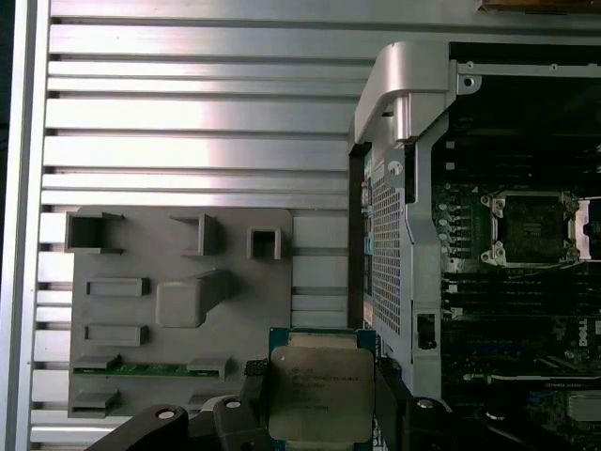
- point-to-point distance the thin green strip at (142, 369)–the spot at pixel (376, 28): 0.42 meters
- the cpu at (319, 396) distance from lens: 0.15 meters
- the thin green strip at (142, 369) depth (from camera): 0.35 meters
